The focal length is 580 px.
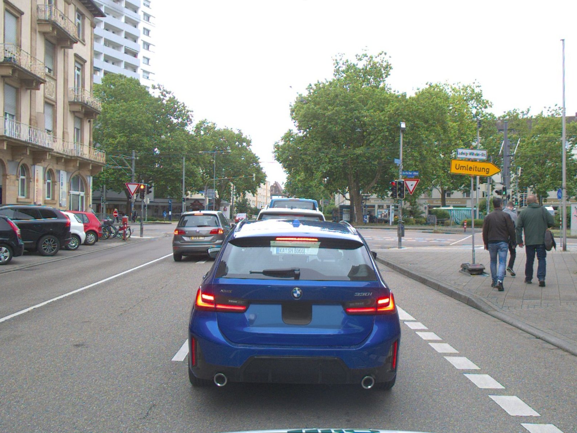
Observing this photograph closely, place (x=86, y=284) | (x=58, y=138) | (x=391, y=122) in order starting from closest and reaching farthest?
(x=86, y=284) → (x=58, y=138) → (x=391, y=122)

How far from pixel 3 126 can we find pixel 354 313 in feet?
91.6

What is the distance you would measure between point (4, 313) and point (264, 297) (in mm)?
6464

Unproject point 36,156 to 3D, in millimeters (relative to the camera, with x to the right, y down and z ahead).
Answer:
(-14289, -3251, 33407)

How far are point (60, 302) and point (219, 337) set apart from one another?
6829 millimetres

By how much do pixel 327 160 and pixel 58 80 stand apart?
36.7m

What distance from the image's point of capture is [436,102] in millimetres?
69433

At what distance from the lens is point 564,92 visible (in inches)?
879

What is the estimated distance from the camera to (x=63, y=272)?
15747 mm

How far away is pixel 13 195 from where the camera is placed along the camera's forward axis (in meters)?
31.0

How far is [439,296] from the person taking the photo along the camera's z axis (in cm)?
1131

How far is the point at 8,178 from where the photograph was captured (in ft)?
99.6

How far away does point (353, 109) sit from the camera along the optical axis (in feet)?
228

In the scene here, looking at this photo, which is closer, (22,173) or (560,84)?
(560,84)

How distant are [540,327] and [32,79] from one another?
30237mm

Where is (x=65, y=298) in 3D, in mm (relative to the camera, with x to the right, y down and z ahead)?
(-4094, 1433, 10813)

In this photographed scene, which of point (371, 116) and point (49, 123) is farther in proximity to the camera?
point (371, 116)

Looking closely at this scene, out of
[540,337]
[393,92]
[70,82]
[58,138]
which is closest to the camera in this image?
[540,337]

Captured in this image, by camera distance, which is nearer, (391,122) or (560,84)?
(560,84)

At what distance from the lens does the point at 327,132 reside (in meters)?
70.1

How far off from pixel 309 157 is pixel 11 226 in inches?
2115

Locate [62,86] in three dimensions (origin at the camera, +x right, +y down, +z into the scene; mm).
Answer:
(-14571, -7956, 37853)

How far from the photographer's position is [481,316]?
9.17 m
